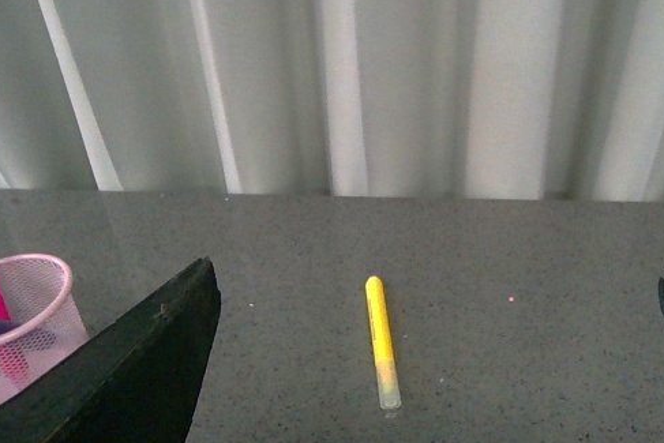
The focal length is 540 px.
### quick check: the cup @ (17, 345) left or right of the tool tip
left

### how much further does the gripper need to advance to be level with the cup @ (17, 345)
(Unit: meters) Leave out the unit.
0.166

